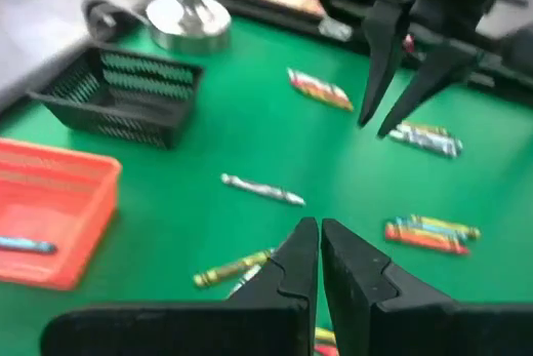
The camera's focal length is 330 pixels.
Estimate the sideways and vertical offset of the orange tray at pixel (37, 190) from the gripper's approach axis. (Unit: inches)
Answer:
10.2 inches to the left; 2.8 inches down.
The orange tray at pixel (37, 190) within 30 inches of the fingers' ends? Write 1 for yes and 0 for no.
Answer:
1
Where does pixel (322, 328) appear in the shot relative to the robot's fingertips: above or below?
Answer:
Below.
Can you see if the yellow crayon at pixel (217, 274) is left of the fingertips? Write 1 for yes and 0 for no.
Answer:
1
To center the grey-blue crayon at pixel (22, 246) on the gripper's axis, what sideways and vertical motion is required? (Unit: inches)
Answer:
9.5 inches to the left; 4.0 inches down.
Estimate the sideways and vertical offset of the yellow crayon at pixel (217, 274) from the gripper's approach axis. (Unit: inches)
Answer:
3.0 inches to the left; 5.1 inches down.
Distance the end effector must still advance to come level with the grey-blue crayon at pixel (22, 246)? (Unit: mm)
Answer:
Approximately 148 millimeters.
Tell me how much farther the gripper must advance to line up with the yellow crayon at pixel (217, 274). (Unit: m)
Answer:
Approximately 0.152 meters.
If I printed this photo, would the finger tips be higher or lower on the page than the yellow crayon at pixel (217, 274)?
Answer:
Higher.
